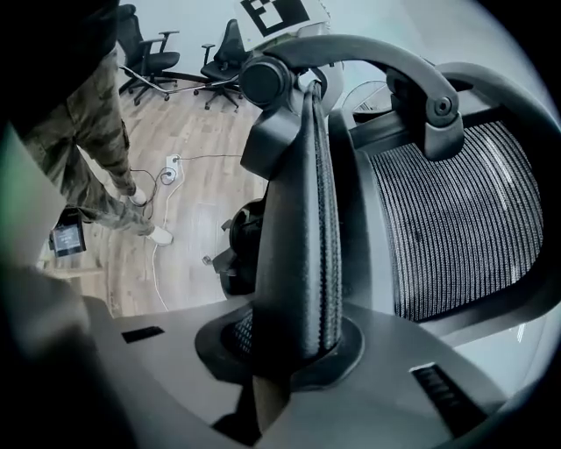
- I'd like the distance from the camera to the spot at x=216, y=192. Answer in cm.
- 102.4 centimetres.
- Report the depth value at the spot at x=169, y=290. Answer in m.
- 0.668 metres.
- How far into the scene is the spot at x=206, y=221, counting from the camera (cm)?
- 92.8 centimetres.
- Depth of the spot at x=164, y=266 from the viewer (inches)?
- 27.4 inches.
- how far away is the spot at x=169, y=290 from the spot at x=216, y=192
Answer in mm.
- 817 millimetres.
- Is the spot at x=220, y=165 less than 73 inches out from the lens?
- Yes.
